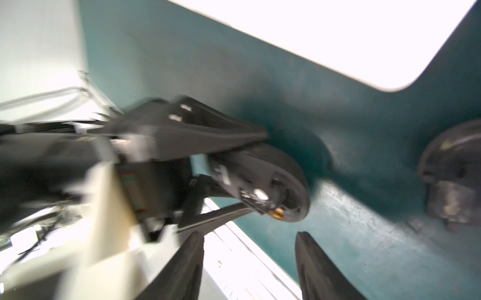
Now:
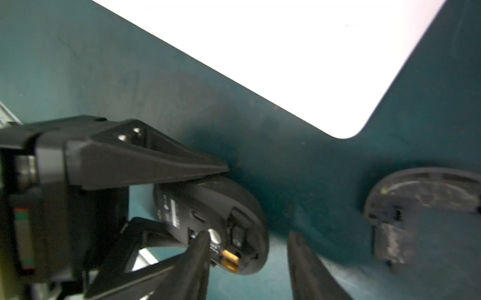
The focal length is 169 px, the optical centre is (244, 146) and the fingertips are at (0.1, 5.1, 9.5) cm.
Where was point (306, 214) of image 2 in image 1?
[350, 171]
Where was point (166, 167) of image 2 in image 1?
[213, 140]
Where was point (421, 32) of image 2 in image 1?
out of view
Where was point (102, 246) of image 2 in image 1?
[179, 195]
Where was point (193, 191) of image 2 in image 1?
[238, 158]
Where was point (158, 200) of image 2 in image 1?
[211, 164]
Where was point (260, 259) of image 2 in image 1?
[302, 212]
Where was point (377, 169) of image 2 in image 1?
[441, 120]
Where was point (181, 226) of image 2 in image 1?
[232, 185]
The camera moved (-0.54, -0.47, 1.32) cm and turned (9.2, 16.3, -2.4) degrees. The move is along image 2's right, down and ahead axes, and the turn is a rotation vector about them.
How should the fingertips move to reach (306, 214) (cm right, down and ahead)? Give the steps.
In image 1: (350, 171)
Lens distortion: small, but non-square pixels can throw off triangulation
Depth by eye ≈ 11.4 cm
Right of the camera ≈ 4.2 cm
Down from the camera ≈ 4.3 cm
Offset = (right, down, depth) − fingertips = (4.2, 4.3, 11.4) − (0.1, 5.1, 9.5) = (4.1, -0.8, 1.9) cm
Between the fingers? no
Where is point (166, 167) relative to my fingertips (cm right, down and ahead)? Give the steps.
In image 1: (213, 140)
Lens distortion: small, but non-square pixels can throw off triangulation
Depth by eye ≈ 9.3 cm
Right of the camera = (x − centre x) × depth / focal length = (166 − 244) × 9.3 / 169 = -4.3 cm
Down from the camera = (y − centre y) × depth / focal length = (167 − 146) × 9.3 / 169 = 1.2 cm
Offset = (right, down, depth) − fingertips = (-4.3, 1.2, 9.3) − (0.1, 5.1, 9.5) = (-4.4, -3.9, -0.2) cm
Between the fingers? no
